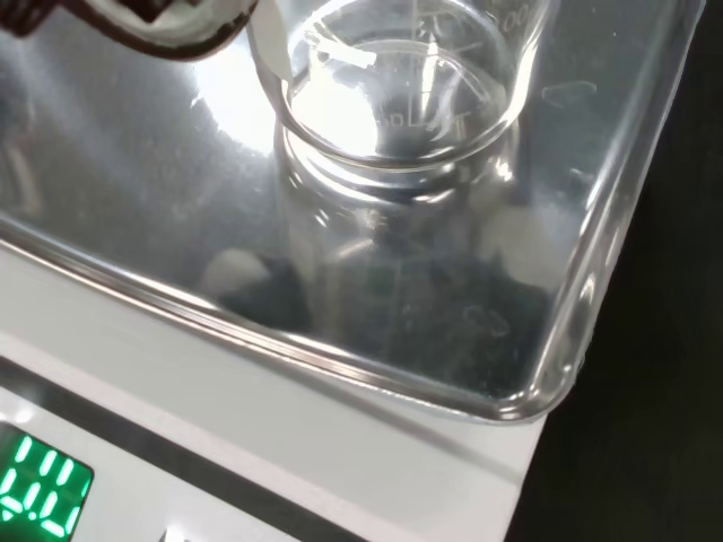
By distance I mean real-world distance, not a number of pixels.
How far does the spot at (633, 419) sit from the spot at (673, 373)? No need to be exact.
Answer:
20 mm.
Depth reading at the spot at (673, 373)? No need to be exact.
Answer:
204 mm.
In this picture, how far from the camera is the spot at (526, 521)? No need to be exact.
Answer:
184 mm.
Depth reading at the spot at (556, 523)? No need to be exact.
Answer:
183 mm.
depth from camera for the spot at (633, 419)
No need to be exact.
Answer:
197 mm.
